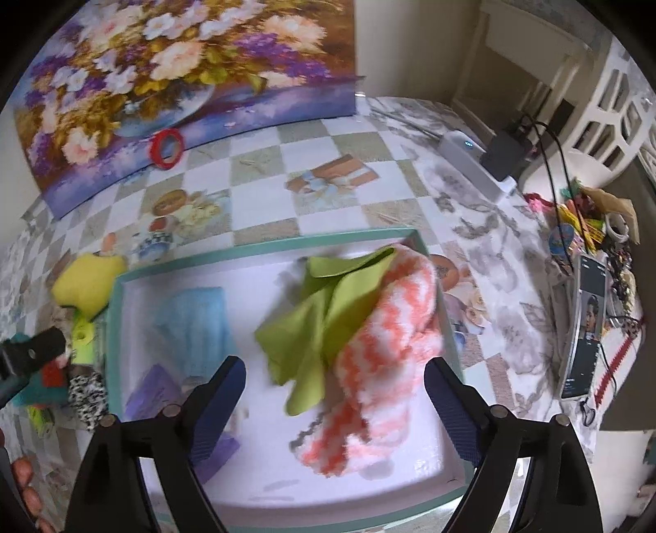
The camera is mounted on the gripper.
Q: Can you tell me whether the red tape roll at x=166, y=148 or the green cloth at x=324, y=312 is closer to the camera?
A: green cloth
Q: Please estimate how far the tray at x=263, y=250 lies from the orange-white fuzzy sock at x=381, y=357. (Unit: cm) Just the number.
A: 12.8
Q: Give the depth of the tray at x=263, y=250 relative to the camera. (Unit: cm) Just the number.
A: 20.3
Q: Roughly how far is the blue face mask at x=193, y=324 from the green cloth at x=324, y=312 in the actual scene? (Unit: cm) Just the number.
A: 10.5
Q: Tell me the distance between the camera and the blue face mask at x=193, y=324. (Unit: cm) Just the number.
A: 17.5
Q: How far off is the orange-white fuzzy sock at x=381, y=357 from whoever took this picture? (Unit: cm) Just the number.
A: 14.2
